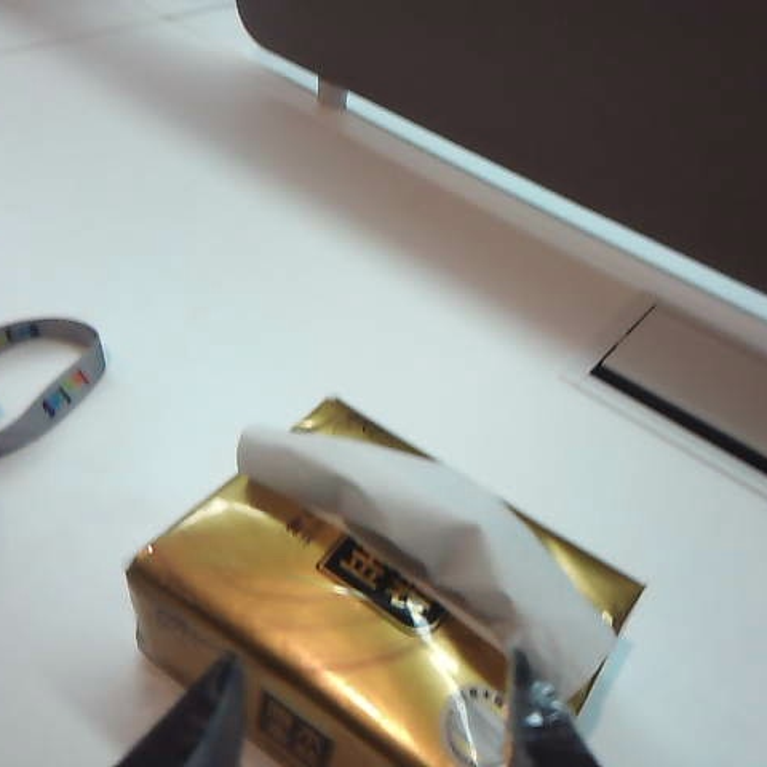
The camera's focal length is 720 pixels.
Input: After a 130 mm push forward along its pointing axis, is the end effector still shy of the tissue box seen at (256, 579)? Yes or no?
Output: No
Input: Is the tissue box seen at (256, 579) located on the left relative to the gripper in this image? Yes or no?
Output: Yes
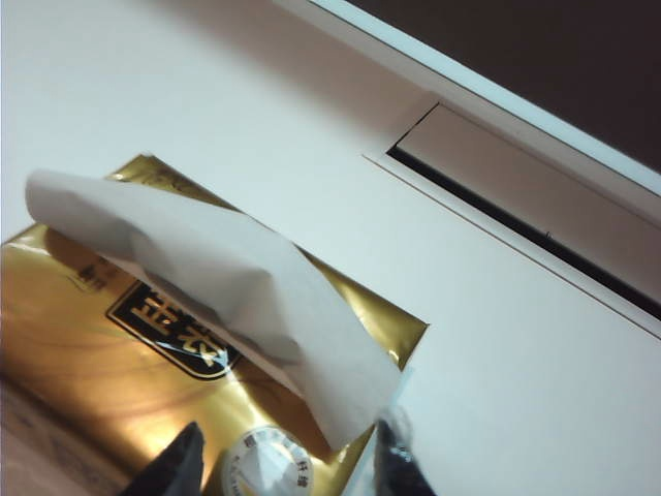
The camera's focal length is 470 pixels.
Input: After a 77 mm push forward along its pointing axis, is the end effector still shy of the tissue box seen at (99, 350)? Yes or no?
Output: No
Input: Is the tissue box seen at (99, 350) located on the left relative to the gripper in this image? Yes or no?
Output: Yes
